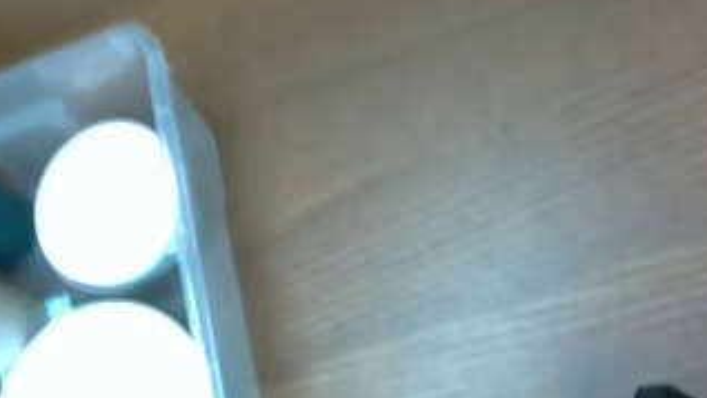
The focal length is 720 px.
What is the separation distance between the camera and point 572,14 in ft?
1.793

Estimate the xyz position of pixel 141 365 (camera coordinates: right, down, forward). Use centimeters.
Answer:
(-15.5, 12.1, 51.6)

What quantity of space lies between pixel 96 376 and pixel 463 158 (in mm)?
313

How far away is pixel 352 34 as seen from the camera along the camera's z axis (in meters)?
0.583

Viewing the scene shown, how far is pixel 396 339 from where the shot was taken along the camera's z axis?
50.9 cm

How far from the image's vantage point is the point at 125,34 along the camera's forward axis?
0.466 m

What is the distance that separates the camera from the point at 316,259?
21.18 inches

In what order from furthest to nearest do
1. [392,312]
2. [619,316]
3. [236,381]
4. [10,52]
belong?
[10,52] → [392,312] → [619,316] → [236,381]

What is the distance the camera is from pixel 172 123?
1.460 feet

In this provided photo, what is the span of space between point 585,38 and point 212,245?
30.7 cm

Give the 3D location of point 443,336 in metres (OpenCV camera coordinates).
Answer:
(0.059, 0.093, 0.502)

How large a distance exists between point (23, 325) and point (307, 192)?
0.796 ft

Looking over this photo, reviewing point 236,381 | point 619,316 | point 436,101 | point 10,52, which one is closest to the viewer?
point 236,381

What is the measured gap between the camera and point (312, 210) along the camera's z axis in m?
0.550

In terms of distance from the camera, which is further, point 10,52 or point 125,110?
point 10,52

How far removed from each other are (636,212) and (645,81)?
0.095 metres

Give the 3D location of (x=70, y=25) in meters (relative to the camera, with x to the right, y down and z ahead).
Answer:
(-0.271, -0.166, 0.658)

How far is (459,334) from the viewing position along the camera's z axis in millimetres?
501

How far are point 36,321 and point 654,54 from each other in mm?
501

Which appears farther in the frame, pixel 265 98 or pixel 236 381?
pixel 265 98

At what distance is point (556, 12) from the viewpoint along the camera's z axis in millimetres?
549

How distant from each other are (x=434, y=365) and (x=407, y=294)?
0.051 metres

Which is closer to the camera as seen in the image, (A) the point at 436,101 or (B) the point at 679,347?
(B) the point at 679,347
